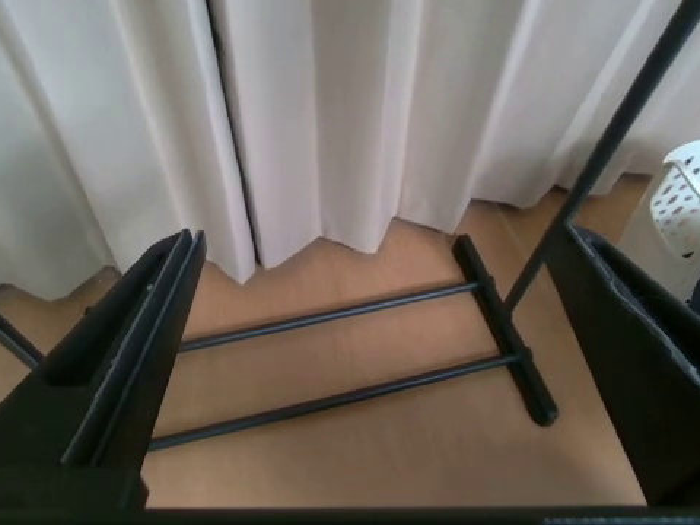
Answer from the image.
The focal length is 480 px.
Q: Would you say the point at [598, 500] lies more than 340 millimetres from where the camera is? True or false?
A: true
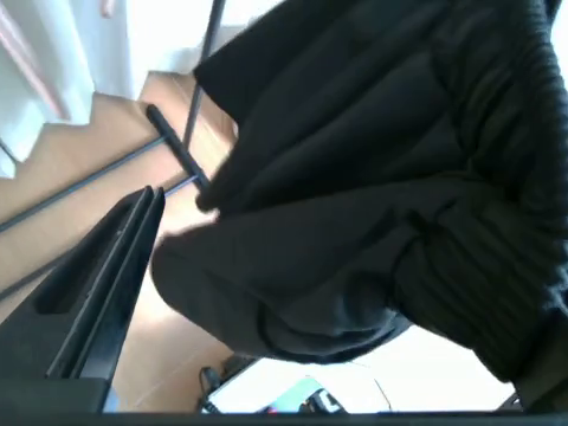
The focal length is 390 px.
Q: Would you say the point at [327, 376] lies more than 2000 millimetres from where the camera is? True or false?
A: false
